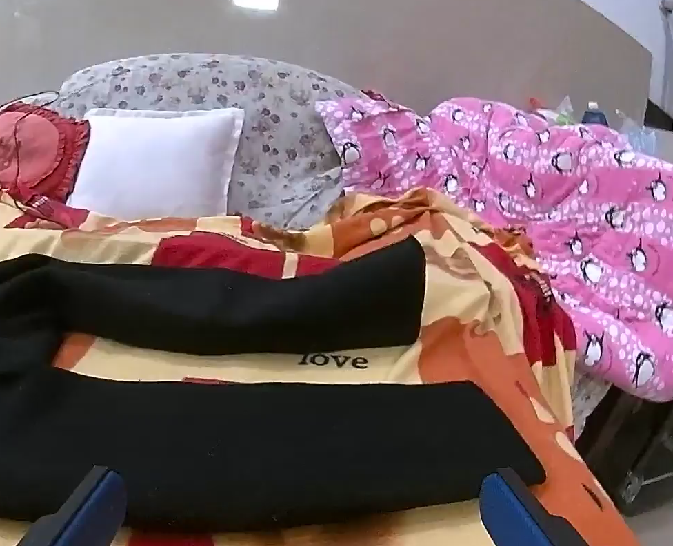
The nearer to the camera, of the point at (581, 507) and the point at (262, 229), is the point at (581, 507).
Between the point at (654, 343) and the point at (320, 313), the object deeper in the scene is the point at (654, 343).
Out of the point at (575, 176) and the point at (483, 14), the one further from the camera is the point at (483, 14).
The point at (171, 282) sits 12 inches from the camera.
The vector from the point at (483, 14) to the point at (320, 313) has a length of 60 inches.
